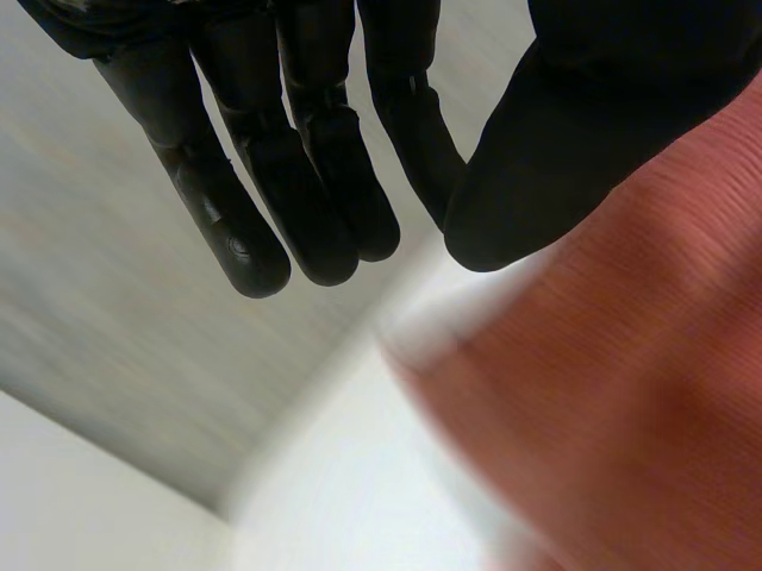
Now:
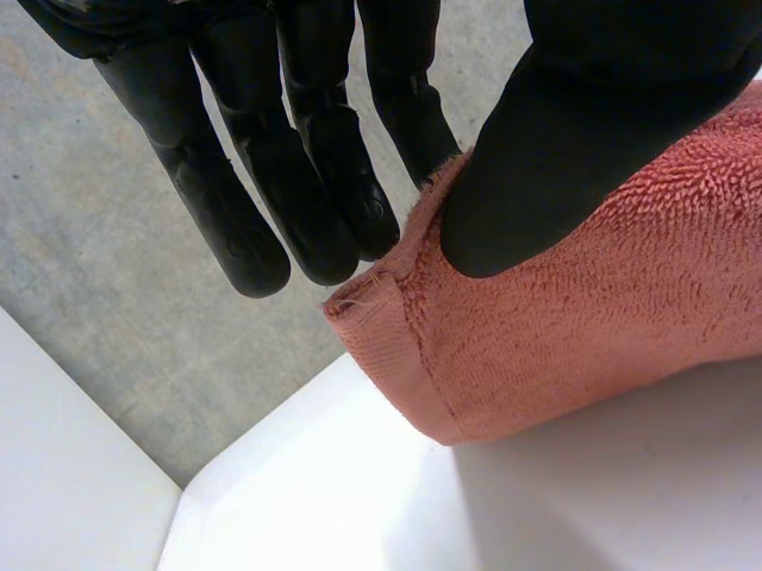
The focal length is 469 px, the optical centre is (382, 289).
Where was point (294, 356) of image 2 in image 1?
[298, 350]
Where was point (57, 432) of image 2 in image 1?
[63, 489]
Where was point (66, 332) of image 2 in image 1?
[47, 377]
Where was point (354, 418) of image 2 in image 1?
[376, 414]
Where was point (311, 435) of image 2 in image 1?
[334, 439]
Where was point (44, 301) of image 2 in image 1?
[14, 349]
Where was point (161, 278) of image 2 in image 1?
[136, 299]
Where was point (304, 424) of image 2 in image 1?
[323, 425]
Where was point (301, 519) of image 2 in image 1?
[343, 539]
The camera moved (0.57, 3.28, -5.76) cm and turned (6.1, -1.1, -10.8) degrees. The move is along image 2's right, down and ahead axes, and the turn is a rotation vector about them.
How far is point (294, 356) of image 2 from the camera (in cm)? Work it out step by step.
Same point in image 1: (298, 350)
Lens distortion: small
Without the rotation = (298, 350) rotated by (-6.1, 1.1, 10.8) degrees = (291, 385)
Shift in y = 385 - 356 = 29 px
Pixels from centre = 385 - 289 = 96 px
Depth = (focal length × move down - pixels from centre × move ahead) / shift = (469 × 3.28 - 96 × (-5.76)) / 29 = (1538.32 - (-552.96)) / 29 = 2091.28 / 29 = 72.1 cm
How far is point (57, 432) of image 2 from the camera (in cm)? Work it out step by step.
Same point in image 1: (63, 489)
Lens distortion: small
Without the rotation = (63, 489) rotated by (-6.1, 1.1, 10.8) degrees = (24, 481)
Shift in y = 481 - 432 = 49 px
Pixels from centre = 481 - 289 = 192 px
Depth = (focal length × move down - pixels from centre × move ahead) / shift = (469 × 3.28 - 192 × (-5.76)) / 49 = (1538.32 - (-1105.92)) / 49 = 2644.24 / 49 = 54.0 cm
